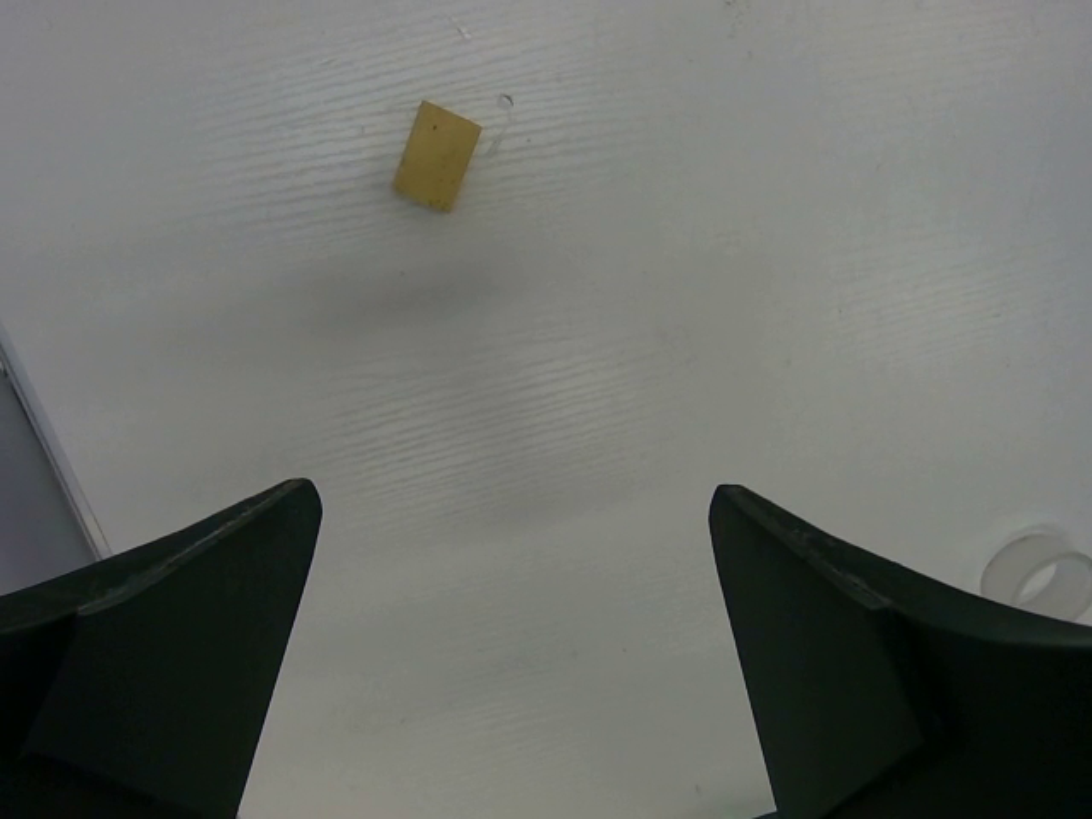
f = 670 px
How long is the small yellow block in reality? Tell me briefly.
Answer: Probably 3.1 cm.
Looking at the picture, what's the actual width of the small yellow block? Tell me briefly.
Answer: Somewhere near 2.1 cm.
I'd like the distance from the camera to the small yellow block. Tell me briefly.
Answer: Estimated at 22.9 cm.
